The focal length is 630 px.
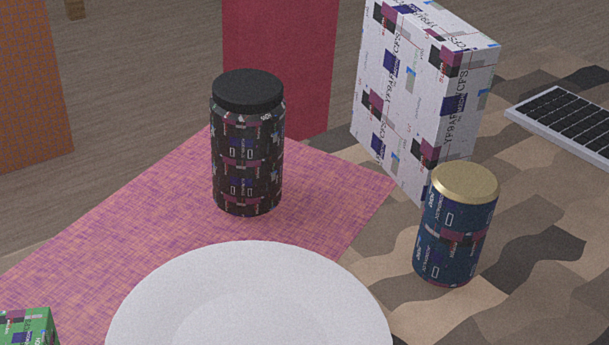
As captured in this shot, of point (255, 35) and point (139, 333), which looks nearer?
point (139, 333)

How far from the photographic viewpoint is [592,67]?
1.078 m

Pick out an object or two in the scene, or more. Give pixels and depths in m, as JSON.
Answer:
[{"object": "jar", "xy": [247, 141], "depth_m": 0.649}, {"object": "can", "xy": [454, 223], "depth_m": 0.594}, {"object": "box", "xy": [419, 87], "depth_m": 0.697}]

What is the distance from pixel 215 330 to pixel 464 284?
0.258m

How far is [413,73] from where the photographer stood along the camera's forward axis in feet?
2.301

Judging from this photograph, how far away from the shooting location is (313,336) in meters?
0.586

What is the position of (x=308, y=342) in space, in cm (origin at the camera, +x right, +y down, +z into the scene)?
(0.4, 15.7, 58.1)

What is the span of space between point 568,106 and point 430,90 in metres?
0.361

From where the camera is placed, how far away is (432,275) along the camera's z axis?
64.2 cm

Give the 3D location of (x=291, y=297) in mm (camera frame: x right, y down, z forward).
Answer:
(-13, 123, 622)

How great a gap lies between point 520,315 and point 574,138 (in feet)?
1.115

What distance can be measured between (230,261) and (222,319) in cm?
6.6

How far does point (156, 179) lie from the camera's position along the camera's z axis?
0.764 meters

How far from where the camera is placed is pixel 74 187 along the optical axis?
2.104 metres

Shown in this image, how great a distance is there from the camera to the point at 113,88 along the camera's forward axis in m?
2.630

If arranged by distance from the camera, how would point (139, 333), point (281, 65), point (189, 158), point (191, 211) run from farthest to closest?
point (281, 65)
point (189, 158)
point (191, 211)
point (139, 333)

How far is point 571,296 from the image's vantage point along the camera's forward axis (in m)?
0.654

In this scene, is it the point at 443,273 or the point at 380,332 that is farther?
the point at 443,273
